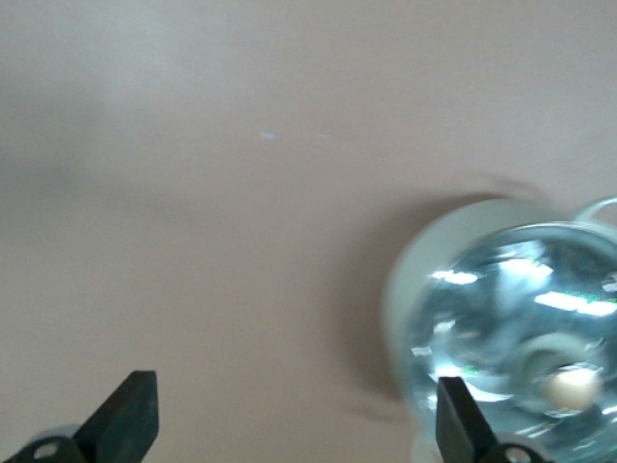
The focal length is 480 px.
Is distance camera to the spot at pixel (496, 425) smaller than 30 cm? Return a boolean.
False
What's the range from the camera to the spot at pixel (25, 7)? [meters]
0.510 m
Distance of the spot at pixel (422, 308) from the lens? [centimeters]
40.2 cm
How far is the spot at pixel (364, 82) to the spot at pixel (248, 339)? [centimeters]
32.2 cm
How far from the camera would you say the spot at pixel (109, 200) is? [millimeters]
547 mm
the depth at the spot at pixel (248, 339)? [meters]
0.570 m
